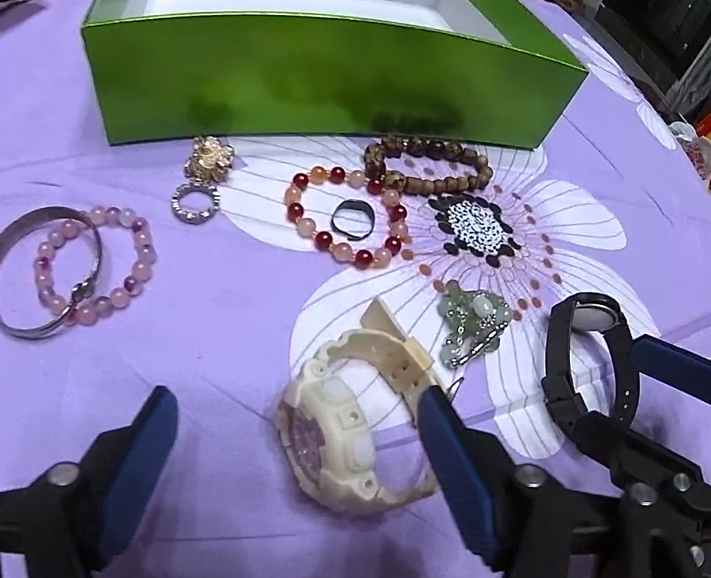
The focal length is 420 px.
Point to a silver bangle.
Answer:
[42, 273]

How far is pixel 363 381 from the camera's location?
162 millimetres

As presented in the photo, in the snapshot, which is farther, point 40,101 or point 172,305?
point 40,101

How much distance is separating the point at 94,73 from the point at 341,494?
7.59 inches

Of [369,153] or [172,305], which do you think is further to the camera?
[369,153]

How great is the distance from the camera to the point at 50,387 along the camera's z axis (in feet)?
0.413

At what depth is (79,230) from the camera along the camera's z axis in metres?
0.157

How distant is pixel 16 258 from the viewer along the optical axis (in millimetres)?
141

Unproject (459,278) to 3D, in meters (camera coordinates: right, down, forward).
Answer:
(0.050, -0.005, 0.199)

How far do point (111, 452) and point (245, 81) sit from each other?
165 millimetres

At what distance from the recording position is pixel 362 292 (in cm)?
18.0

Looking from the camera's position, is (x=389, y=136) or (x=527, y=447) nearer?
(x=527, y=447)

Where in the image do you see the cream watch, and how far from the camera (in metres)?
(350, 429), 0.113 metres

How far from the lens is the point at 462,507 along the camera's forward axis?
83mm

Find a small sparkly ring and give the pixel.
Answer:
(197, 201)

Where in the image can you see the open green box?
(329,80)

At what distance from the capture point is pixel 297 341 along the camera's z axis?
16.3 centimetres

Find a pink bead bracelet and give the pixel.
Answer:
(97, 273)

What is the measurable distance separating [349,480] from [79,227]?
0.154 m

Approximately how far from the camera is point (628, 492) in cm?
7.3

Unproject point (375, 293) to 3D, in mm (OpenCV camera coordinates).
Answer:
(9, 2, 182)

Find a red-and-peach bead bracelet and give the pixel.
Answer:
(322, 241)

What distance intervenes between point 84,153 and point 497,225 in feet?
0.737
